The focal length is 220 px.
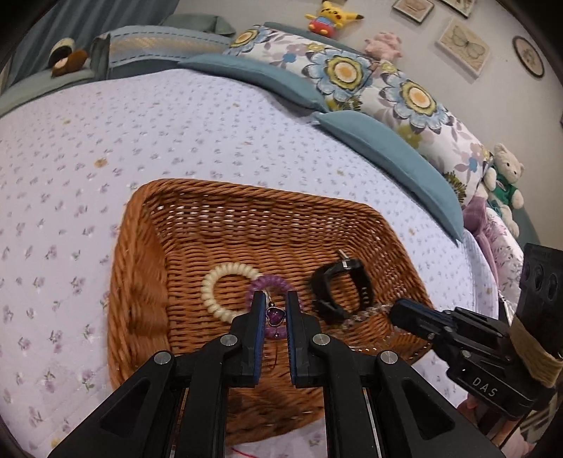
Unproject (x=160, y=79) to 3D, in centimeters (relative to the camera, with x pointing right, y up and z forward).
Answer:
(-40.8, 56.4, 52.0)

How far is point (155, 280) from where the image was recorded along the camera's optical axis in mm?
143

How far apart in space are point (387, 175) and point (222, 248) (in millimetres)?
595

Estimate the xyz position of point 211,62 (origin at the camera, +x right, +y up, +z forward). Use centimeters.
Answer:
(-25.8, 69.9, 61.2)

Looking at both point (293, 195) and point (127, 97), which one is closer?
point (293, 195)

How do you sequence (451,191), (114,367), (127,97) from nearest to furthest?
(114,367)
(127,97)
(451,191)

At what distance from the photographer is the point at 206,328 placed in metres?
0.151

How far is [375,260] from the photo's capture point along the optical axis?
25.9cm

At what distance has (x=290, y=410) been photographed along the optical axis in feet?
0.307

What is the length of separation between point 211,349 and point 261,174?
296 millimetres

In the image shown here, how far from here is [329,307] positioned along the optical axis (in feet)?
0.568

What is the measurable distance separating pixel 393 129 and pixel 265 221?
2.480ft

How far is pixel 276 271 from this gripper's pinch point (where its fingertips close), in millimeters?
81

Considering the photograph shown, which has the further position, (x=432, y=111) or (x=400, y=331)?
(x=432, y=111)

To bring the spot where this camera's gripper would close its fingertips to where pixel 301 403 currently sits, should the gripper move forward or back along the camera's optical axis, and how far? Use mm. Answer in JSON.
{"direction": "back", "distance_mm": 31}

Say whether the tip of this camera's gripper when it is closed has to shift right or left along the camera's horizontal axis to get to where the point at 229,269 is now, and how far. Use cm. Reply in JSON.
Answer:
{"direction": "left", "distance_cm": 3.9}

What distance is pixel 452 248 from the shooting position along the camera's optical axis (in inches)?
19.94

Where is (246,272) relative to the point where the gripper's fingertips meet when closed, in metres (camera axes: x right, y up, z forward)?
(-0.026, 0.008, 0.051)

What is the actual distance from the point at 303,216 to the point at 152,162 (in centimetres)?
22.1

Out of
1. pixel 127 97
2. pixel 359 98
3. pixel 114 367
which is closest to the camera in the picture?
pixel 114 367

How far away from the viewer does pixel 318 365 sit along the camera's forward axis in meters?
0.068

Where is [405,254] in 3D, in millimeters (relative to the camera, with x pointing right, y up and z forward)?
(155, -17, 231)

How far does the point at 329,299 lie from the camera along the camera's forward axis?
6.92 inches

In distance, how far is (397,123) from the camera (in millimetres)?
649

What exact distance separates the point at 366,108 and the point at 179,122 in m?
0.699

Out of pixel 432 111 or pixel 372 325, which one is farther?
pixel 432 111

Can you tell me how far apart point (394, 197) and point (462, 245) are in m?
0.362
